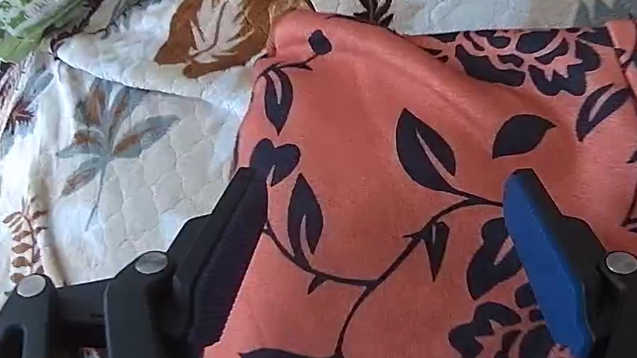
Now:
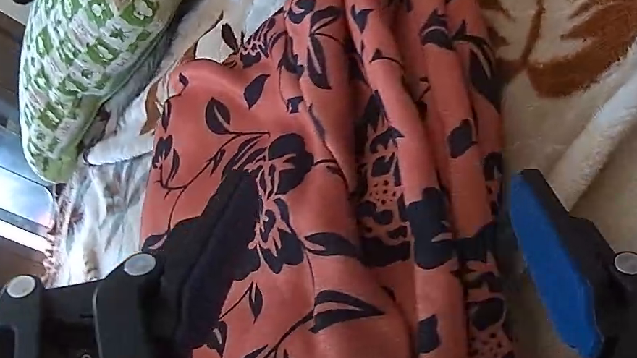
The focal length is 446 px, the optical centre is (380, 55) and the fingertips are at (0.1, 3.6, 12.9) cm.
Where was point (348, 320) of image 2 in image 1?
out of view
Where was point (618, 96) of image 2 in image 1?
out of view
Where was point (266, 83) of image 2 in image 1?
[550, 137]
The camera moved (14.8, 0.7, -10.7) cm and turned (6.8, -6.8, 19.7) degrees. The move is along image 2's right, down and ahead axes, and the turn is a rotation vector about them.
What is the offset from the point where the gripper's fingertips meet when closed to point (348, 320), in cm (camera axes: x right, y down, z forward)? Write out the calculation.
In image 1: out of view, so can't triangulate
Depth ≈ 12.1 cm
Right of the camera ≈ -1.0 cm
Down from the camera ≈ 8.3 cm
Offset = (right, down, depth) - fingertips = (-1.0, 8.3, 12.1) - (0.1, 3.6, 12.9) = (-1.1, 4.7, -0.8) cm
Between the fingers? no
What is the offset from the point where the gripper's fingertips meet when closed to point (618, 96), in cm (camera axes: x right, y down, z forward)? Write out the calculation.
In image 1: out of view, so can't triangulate
Depth ≈ 13.5 cm
Right of the camera ≈ 8.1 cm
Down from the camera ≈ 1.4 cm
Offset = (right, down, depth) - fingertips = (8.1, 1.4, 13.5) - (0.1, 3.6, 12.9) = (8.0, -2.2, 0.6) cm
Between the fingers? no
